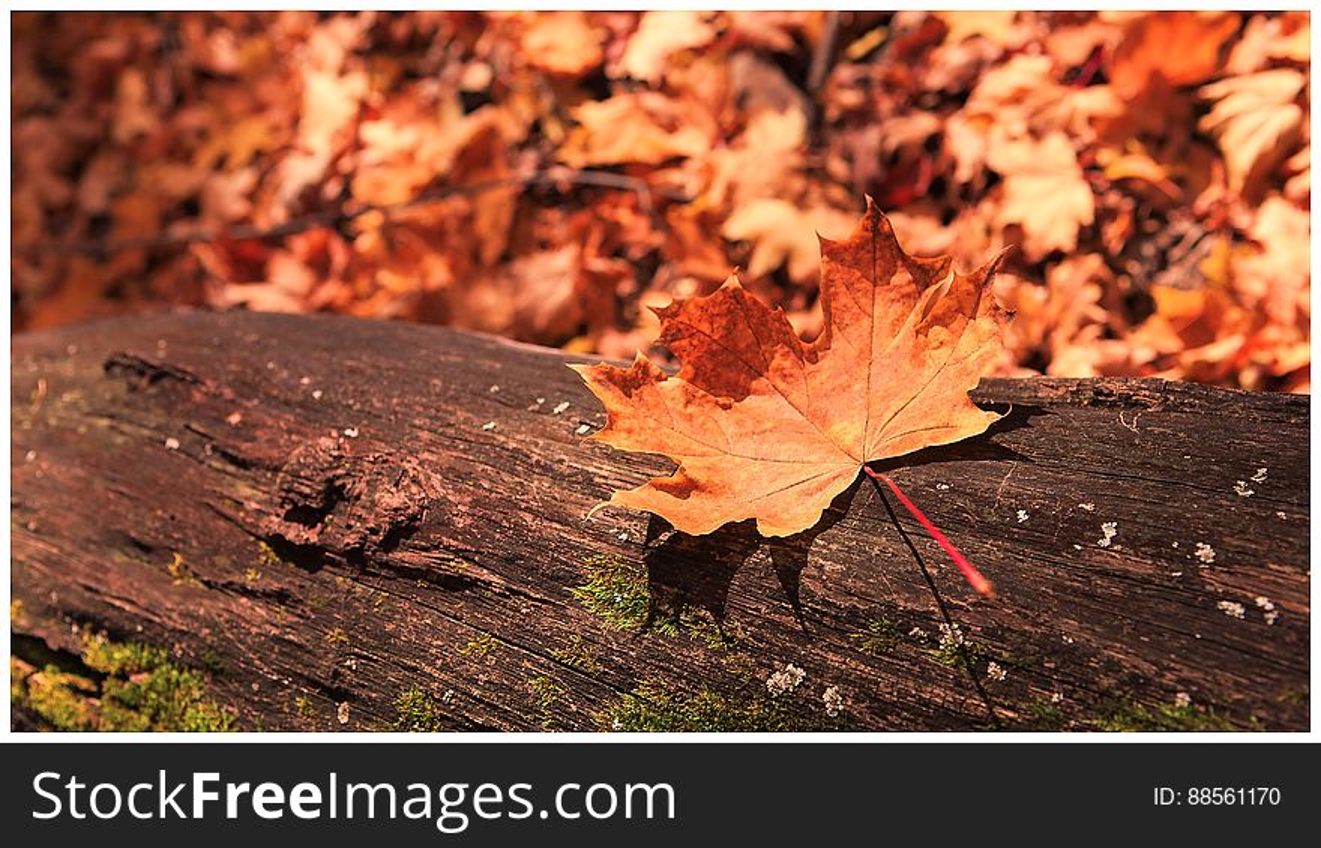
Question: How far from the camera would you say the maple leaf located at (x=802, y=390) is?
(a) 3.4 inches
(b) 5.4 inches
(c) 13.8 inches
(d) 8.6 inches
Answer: (c)

